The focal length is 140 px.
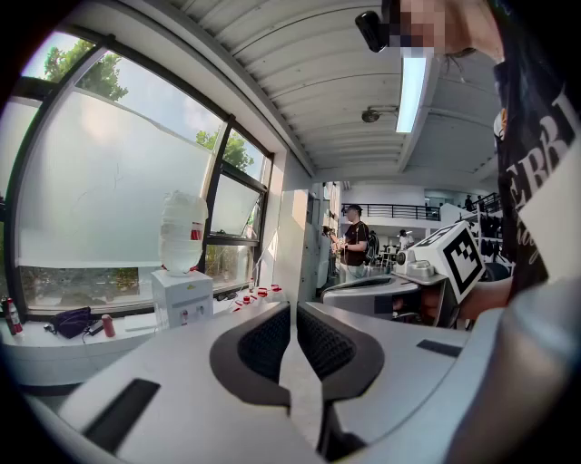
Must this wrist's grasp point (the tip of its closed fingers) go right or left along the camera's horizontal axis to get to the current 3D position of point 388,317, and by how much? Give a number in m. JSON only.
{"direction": "right", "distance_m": 0.089}

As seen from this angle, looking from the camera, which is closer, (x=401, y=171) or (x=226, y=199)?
(x=226, y=199)

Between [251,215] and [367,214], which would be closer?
[251,215]

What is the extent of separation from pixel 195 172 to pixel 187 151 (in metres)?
0.230

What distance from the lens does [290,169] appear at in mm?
2206

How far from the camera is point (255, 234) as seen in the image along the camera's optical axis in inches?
81.70

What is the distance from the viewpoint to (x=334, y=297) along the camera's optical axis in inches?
5.41

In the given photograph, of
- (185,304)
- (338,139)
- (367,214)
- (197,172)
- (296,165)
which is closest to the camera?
(185,304)

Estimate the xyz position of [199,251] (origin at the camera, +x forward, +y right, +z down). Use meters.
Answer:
(0.735, -0.567, 0.104)

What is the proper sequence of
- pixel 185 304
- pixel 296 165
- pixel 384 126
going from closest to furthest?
pixel 185 304, pixel 384 126, pixel 296 165

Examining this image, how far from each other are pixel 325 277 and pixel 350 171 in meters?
2.359

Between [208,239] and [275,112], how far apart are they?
1843 mm

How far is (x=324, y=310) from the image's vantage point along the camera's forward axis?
0.092 meters

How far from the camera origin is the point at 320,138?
2.076 m

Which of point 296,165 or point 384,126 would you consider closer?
point 384,126

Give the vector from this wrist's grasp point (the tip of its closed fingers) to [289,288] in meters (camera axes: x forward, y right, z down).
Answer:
(1.685, -0.060, 0.689)

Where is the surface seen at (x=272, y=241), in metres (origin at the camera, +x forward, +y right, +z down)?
(1.985, -0.294, 0.105)

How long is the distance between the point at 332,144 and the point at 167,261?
9.092 feet

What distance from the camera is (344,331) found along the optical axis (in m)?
0.060

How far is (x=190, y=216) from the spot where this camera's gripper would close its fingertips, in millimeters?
811

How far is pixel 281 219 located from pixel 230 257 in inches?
36.59

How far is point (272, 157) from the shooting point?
2.170 metres

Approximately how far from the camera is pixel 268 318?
79 mm

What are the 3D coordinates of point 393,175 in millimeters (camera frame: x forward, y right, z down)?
(2268, 2013, -1187)

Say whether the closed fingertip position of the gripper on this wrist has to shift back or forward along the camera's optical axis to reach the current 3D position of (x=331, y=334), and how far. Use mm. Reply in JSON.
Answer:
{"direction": "back", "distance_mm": 44}

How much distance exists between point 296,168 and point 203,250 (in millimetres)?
2070

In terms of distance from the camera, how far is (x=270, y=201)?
2081mm
